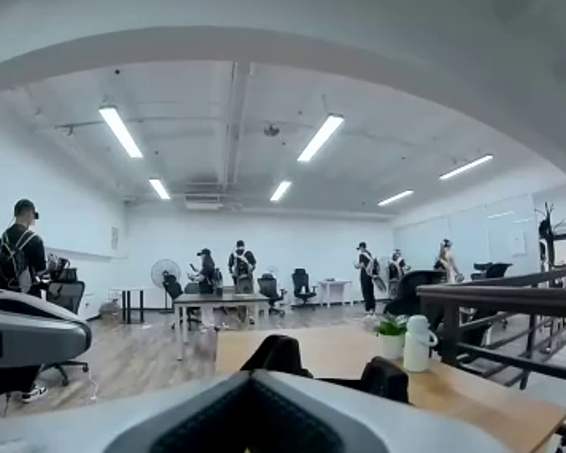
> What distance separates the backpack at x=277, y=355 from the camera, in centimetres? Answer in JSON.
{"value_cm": 42.4}
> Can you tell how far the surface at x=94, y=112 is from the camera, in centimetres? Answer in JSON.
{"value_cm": 267.2}
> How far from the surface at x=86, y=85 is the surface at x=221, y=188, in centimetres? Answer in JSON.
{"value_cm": 384.2}
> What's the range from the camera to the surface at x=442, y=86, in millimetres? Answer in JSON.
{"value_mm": 1268}
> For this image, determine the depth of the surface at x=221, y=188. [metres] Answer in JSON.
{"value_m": 5.852}
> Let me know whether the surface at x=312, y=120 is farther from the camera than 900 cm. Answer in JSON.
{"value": false}
